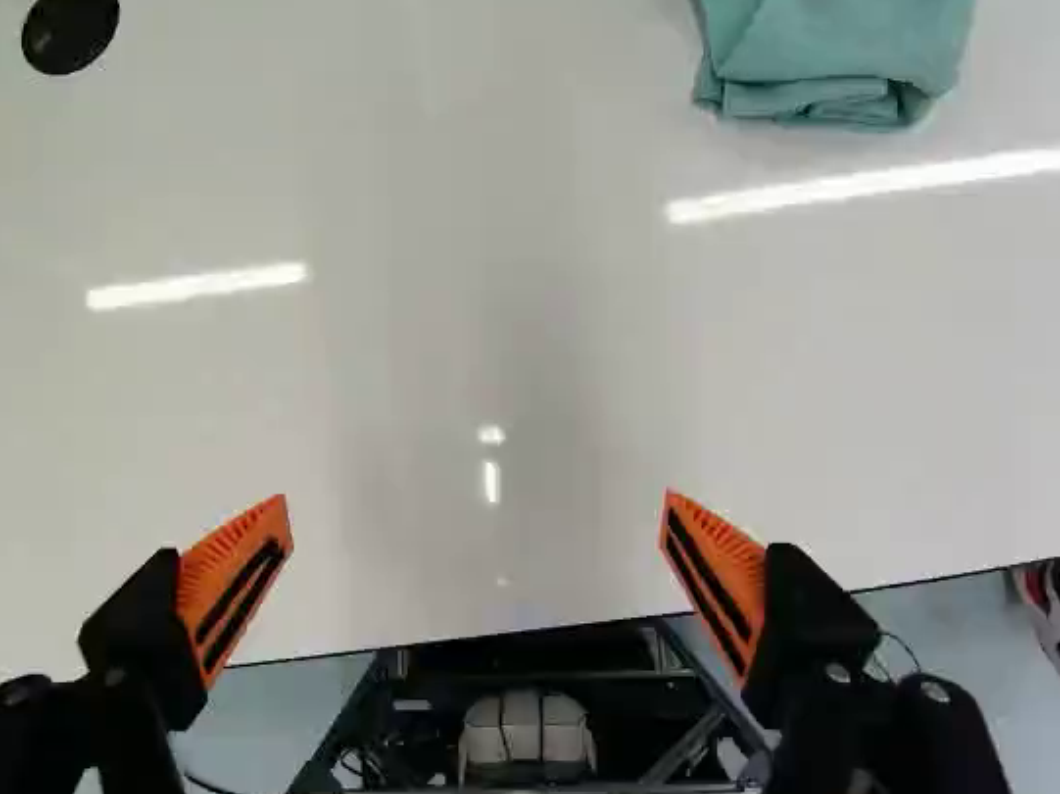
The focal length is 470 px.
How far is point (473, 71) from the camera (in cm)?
32.8
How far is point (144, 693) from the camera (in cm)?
10.1
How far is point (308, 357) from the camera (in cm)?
32.1
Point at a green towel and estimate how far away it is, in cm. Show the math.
Pixel: (833, 14)
Opposite edges: (698, 21), (970, 21)
Span in pixels = 970 - 698 = 272 px
Real span ≈ 15.1 cm
Depth = focal length × real span / span in pixels = 470 × 15.1 / 272 = 26.1 cm
